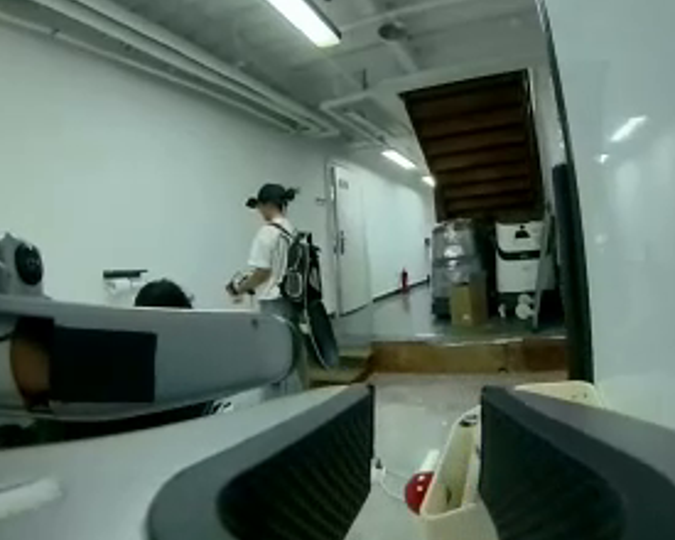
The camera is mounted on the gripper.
What's the depth of the box at pixel (x=457, y=536) in this frame? In this image, the depth of the box at pixel (x=457, y=536) is roughly 0.18m.
Could you check which is nearer to the camera, the spot at (x=227, y=1) or the spot at (x=450, y=185)? Between the spot at (x=227, y=1) and the spot at (x=450, y=185), the one more in the foreground is the spot at (x=227, y=1).
Give an estimate of the distance between the box at pixel (x=457, y=536) and the spot at (x=428, y=155). Straight-line distance, the box at pixel (x=457, y=536) to the spot at (x=428, y=155): 3.62m.
